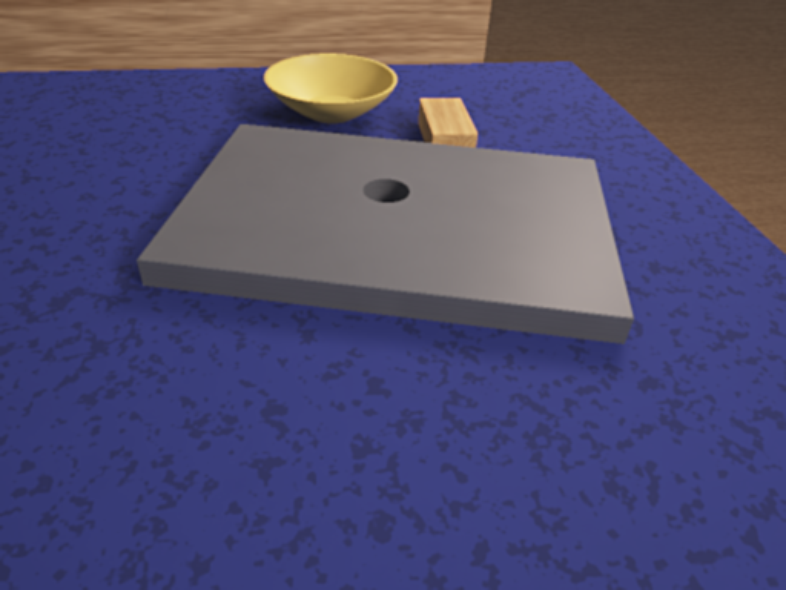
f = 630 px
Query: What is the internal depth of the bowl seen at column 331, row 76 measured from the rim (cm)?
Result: 2.2 centimetres
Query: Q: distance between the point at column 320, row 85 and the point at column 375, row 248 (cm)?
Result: 21.5 centimetres
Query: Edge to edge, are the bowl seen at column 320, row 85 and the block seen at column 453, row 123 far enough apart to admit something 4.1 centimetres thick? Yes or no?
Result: no
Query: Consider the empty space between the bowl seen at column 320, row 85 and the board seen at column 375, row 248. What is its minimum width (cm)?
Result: 2.0 centimetres
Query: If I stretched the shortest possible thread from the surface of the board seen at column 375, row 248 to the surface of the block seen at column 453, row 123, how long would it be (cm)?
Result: 0.6 centimetres
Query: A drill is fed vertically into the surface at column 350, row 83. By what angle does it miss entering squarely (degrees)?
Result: 39 degrees
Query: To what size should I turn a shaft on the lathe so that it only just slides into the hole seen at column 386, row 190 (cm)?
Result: 2.5 centimetres
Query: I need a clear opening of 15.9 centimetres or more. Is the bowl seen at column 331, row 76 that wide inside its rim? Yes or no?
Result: no
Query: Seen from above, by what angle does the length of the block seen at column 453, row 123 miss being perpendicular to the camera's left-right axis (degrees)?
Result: 9 degrees
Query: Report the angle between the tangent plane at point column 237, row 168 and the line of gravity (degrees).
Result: 90 degrees
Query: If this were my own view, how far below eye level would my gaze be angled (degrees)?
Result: 39 degrees
